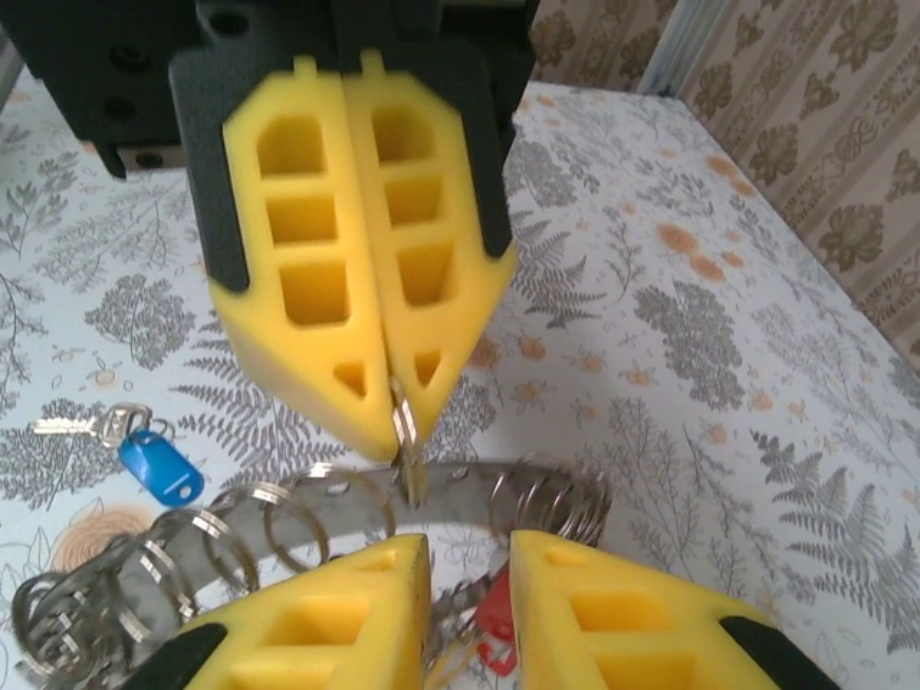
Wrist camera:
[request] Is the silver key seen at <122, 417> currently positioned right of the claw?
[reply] No.
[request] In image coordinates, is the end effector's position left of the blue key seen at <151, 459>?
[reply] No.
